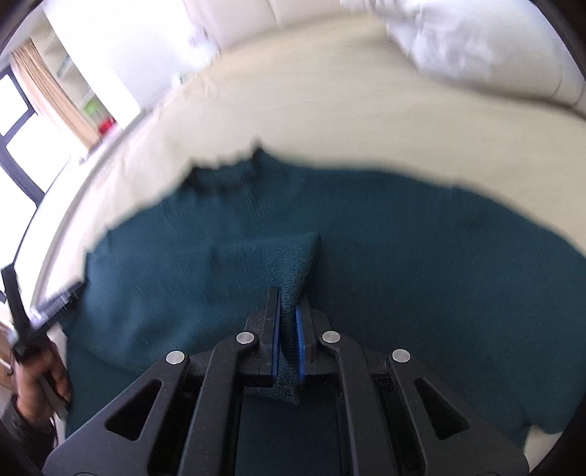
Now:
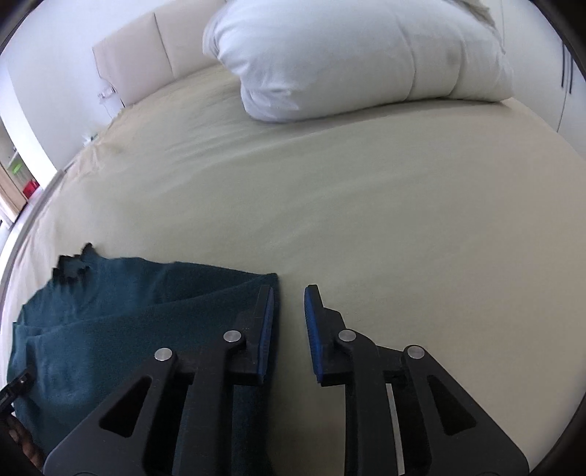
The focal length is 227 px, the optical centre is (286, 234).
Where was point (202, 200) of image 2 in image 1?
[462, 139]
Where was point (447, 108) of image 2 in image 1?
out of view
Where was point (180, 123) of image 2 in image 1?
[338, 60]
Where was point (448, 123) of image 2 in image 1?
out of view
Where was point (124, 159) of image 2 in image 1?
[276, 82]
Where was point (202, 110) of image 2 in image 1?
[359, 54]
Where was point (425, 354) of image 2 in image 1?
on the gripper
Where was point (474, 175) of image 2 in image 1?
out of view
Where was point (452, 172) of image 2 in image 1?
out of view
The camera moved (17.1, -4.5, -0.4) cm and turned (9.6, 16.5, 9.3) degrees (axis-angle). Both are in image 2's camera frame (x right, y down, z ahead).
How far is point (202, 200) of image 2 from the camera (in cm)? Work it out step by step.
Same point in image 1: (462, 139)
Lens distortion: too large to triangulate
Depth by eye ≈ 19.6 cm
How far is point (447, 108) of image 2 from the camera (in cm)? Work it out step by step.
Same point in image 1: out of view, so can't triangulate
Depth by eye ≈ 22.6 cm
